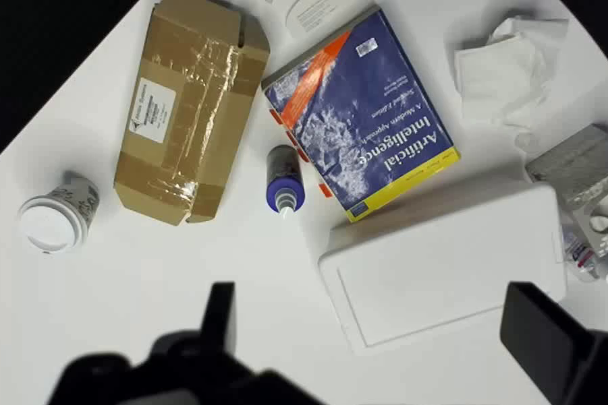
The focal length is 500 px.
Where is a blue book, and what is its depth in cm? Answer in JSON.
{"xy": [353, 110], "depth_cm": 68.5}
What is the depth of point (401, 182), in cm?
74.2
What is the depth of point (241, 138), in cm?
68.6
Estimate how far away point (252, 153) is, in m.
0.743
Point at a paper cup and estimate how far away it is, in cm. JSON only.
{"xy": [56, 216], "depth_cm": 65.6}
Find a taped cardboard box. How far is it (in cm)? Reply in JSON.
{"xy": [206, 52], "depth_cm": 62.4}
